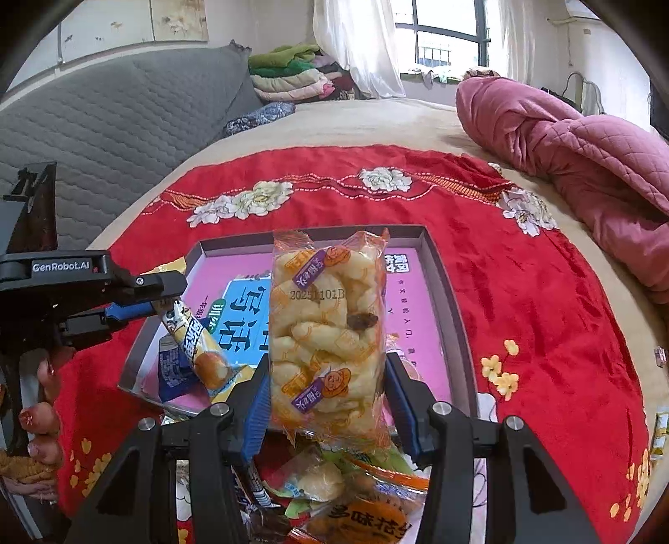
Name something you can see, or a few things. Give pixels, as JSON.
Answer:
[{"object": "clear puff bag", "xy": [326, 335]}]

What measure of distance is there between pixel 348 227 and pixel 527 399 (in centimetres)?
26.1

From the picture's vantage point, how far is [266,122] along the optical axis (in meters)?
1.011

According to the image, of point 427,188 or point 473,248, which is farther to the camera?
point 427,188

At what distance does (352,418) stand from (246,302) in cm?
20.8

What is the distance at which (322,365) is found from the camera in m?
0.093

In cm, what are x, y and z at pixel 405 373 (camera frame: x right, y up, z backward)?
(2.9, -3.1, -9.4)

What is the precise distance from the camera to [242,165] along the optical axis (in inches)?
21.23

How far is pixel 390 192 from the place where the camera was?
0.390 meters

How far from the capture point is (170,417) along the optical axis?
14.0cm

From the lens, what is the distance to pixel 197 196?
0.474 meters

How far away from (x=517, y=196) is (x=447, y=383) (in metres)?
0.366

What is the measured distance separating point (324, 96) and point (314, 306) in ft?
6.060

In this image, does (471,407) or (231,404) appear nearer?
(231,404)

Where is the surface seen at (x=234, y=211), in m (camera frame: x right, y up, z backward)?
(-0.169, 0.141, -0.408)

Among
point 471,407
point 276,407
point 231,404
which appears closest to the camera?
point 231,404

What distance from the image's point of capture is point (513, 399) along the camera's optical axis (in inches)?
6.31

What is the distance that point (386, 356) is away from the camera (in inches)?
4.11
